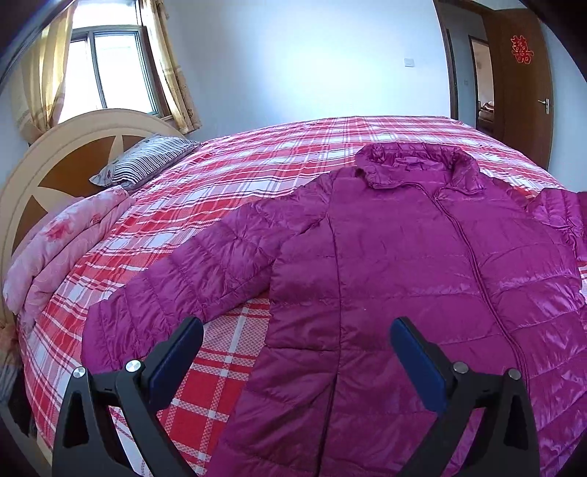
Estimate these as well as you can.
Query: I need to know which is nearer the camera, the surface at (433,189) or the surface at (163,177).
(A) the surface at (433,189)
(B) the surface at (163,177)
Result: (A) the surface at (433,189)
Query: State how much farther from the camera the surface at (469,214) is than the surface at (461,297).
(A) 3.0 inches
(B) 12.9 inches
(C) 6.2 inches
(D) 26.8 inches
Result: (A) 3.0 inches
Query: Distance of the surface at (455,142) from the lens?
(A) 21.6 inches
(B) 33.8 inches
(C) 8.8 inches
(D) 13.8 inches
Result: (A) 21.6 inches
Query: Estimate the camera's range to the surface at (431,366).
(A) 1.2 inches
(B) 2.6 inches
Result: (B) 2.6 inches
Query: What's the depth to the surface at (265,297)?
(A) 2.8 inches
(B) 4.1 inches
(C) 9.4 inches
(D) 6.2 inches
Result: (C) 9.4 inches
